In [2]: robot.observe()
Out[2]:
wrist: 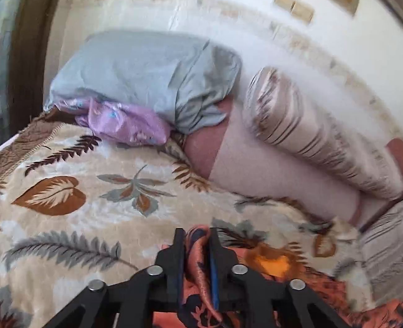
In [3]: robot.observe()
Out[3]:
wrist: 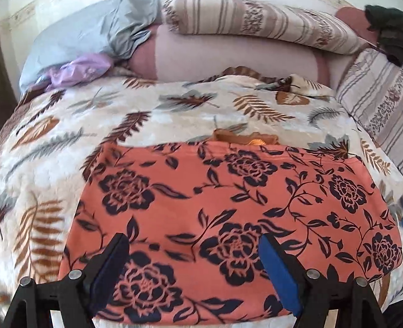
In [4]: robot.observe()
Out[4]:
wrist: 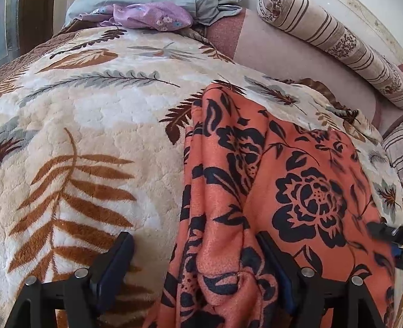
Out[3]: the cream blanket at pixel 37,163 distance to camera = 0.270 m
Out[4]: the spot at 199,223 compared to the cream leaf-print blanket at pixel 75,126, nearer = The spot at 199,223
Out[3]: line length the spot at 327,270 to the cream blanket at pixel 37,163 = 0.486 m
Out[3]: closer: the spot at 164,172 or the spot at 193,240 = The spot at 193,240
